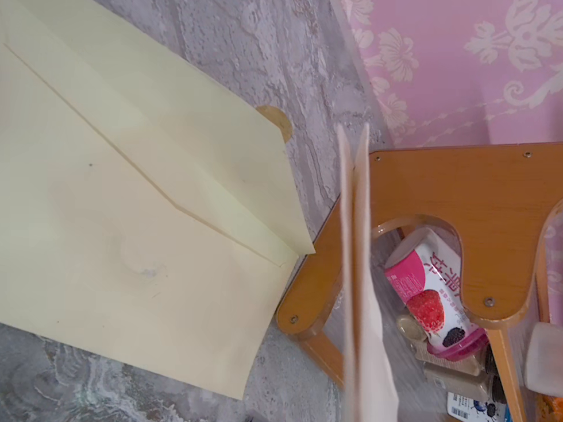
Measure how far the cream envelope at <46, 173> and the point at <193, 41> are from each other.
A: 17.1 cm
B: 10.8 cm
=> B
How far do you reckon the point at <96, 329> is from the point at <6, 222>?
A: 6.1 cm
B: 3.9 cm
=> A
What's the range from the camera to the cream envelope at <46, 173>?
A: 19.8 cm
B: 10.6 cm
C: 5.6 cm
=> A
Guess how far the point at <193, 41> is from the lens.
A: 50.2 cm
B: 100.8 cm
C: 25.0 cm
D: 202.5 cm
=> C
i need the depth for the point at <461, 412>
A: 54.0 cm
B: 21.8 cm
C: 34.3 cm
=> A
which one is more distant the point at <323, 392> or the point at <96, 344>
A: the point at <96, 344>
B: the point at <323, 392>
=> B
